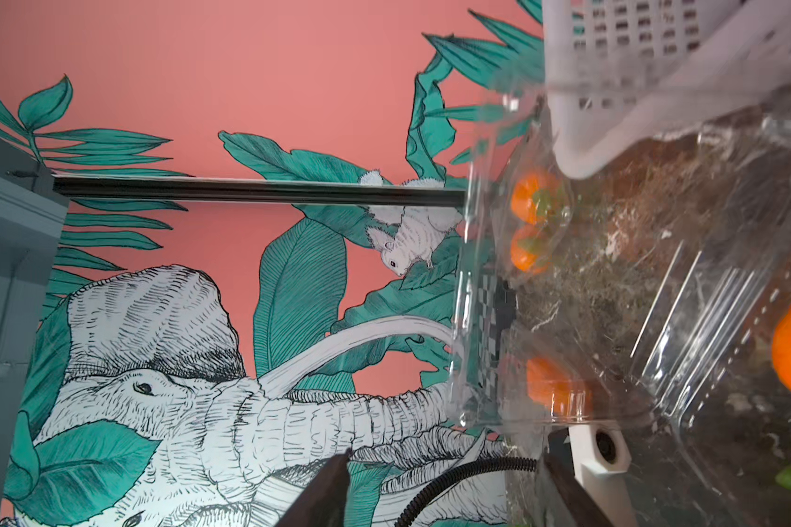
Relative to the camera, the orange at pixel (523, 252) sits at a depth of 400 millimeters.
The left-right offset of the orange at pixel (523, 252) with respect to the end effector is 104 millimeters right.
